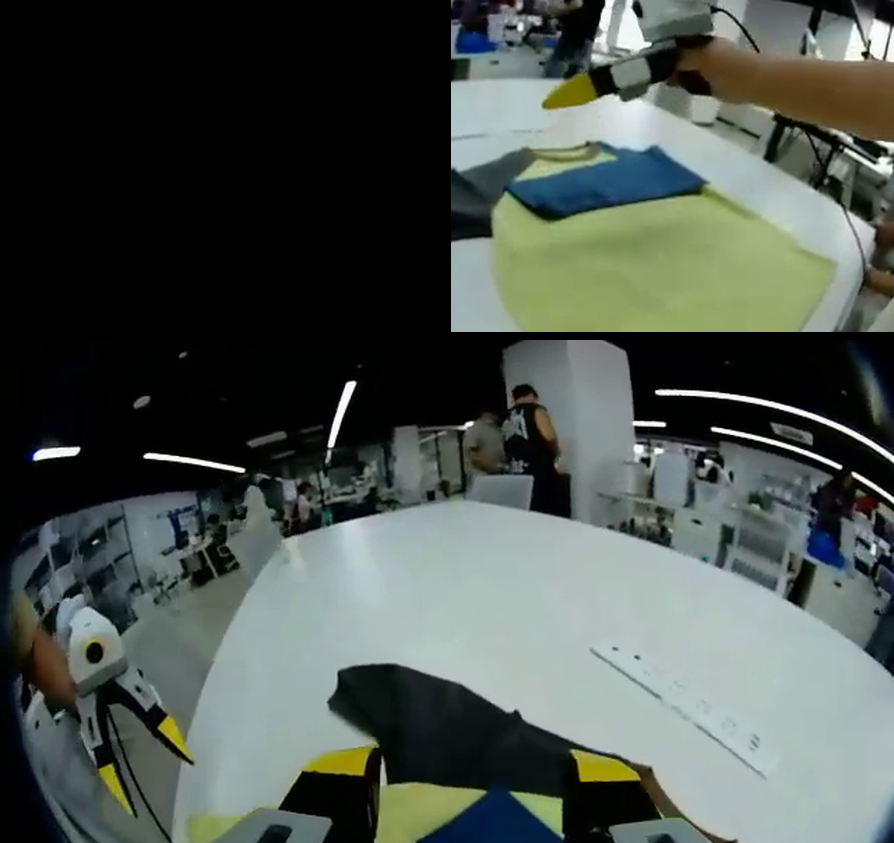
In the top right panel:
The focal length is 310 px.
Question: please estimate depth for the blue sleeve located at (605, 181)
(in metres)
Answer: 0.407 meters

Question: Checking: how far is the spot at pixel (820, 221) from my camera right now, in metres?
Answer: 0.514 meters

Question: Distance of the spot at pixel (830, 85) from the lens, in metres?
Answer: 0.244 meters

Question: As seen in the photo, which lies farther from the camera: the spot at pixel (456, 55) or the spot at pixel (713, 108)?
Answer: the spot at pixel (713, 108)

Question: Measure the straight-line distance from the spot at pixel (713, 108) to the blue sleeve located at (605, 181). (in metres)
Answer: 4.559 meters

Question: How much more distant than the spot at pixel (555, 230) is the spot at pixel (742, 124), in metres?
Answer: 4.758 meters

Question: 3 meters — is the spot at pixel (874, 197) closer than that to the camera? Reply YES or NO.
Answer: YES

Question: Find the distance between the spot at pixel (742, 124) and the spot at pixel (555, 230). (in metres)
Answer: 4.992 meters

